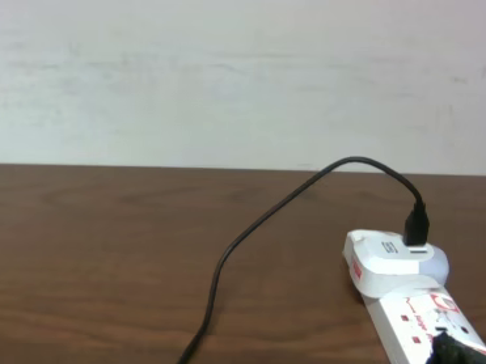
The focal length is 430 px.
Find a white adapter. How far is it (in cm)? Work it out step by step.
Location: (400, 273)
Opposite edges: (380, 338), (455, 304)
Apparent span = sqrt((455 - 380)**2 + (338 - 304)**2) = 82 px
Real span ~ 6.6 cm
Depth = focal length * real span / apparent span = 430 * 6.6 / 82 = 34.6 cm
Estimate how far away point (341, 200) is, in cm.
53.3
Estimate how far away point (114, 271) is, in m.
0.408
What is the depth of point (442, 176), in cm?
60.3
